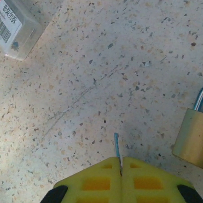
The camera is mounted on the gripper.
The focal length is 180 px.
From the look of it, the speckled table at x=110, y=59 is 4.8in from the camera.
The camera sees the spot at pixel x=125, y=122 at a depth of 4.3in.
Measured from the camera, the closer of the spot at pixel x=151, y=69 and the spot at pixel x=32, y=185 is the spot at pixel x=151, y=69.
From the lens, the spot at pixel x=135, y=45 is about 4.4in away.
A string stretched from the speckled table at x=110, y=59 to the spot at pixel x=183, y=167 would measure 3.2in.
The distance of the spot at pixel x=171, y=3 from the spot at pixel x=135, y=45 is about 1.3in.
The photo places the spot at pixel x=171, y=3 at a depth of 4.0in.
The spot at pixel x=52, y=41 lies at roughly 6.2in from the camera.
